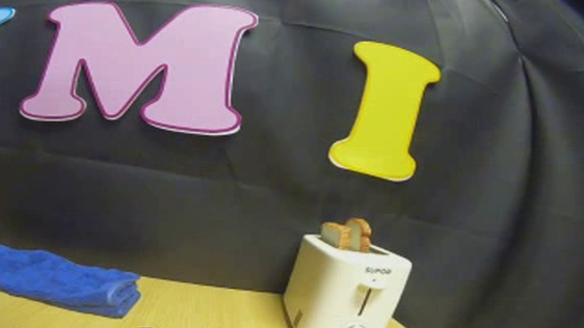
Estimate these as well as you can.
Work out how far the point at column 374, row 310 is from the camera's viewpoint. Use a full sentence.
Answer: In this image, the depth of the point at column 374, row 310 is roughly 35.8 cm.
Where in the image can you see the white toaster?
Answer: column 348, row 296
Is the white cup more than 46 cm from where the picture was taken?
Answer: There isn't a white cup in this view.
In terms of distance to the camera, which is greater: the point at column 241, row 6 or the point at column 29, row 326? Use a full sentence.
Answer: Seen from the camera, of the point at column 241, row 6 and the point at column 29, row 326 the further one is the point at column 241, row 6.
